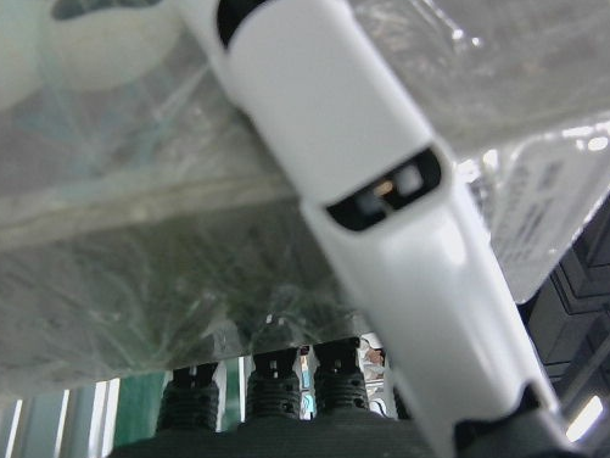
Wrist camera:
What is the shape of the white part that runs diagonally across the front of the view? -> It is long and narrow, with rounded sides.
depth of pixel (462,267)
Measure in m. A rough figure will do. -> 0.08 meters
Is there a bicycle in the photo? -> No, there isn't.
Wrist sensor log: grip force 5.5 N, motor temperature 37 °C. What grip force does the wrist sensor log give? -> The log gives a grip force of 5.5 N.
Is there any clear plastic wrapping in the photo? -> Yes, there is.
Estimate the real-world distance between the box at (129,202) and pixel (199,119). Measure in m. A rough figure will do. -> 0.02 meters
Tell me the distance from the viewpoint to pixel (272,186). Measure in m. A rough figure will do. -> 0.10 meters
How far off is the box at (129,202) from whoever took this picture, in m? A rough figure will do. -> 0.10 meters
